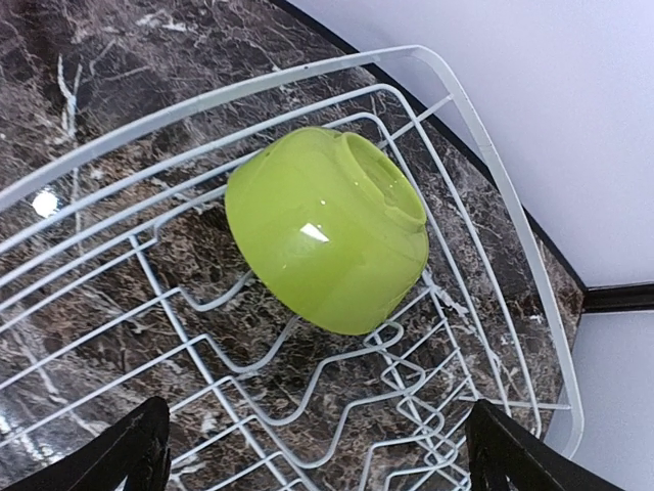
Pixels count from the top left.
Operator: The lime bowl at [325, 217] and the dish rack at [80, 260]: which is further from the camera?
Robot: I think the dish rack.
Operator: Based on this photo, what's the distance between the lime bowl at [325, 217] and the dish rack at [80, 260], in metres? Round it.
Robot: Close to 0.16 m.
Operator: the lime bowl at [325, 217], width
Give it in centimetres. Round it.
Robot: Close to 9 cm.
